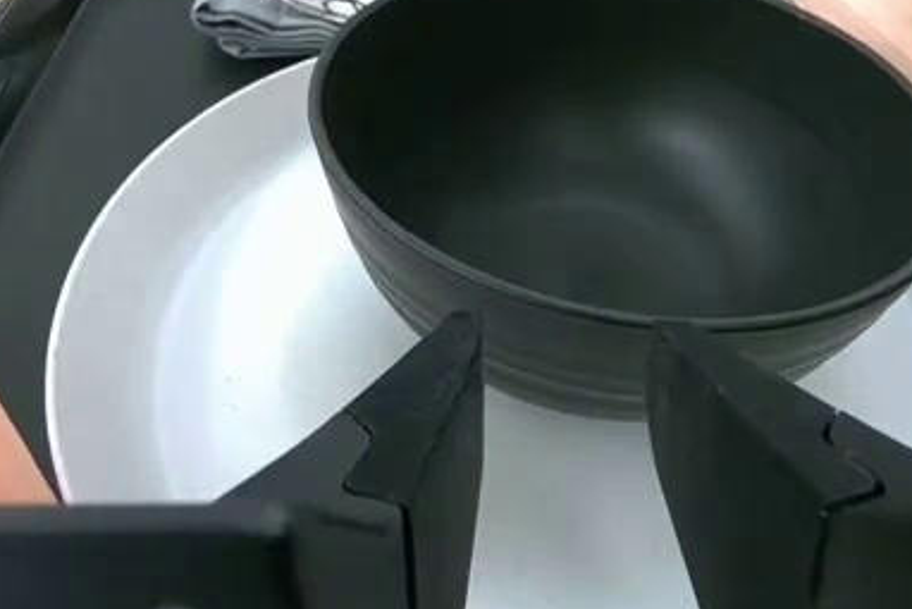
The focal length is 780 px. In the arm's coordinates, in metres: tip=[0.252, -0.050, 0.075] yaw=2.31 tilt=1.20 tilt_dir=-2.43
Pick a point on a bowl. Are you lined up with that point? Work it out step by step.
Bowl: at (633, 180)
Spot straight below the gripper: (517, 605)
Error right in the picture: about 0.038 m
Error up in the picture: about 0.121 m
Picture right, in the arm's axes = (cos(yaw), sin(yaw)) = (cos(2.31), sin(2.31)) = (-0.674, 0.739)
Picture up, in the arm's axes = (-sin(yaw), cos(yaw)) = (-0.739, -0.674)
Move = error right * picture right + error up * picture up = 0.038 * (-0.674, 0.739) + 0.121 * (-0.739, -0.674) = (-0.115, -0.053) m
New position = tip + move = (0.252, -0.050) + (-0.115, -0.053) = (0.137, -0.103) m
Distance to move = sqrt((-0.115)^2 + (-0.053)^2) = 0.127 m
Lined up (within 0.02 m)? 0.127 >= 0.02, so no
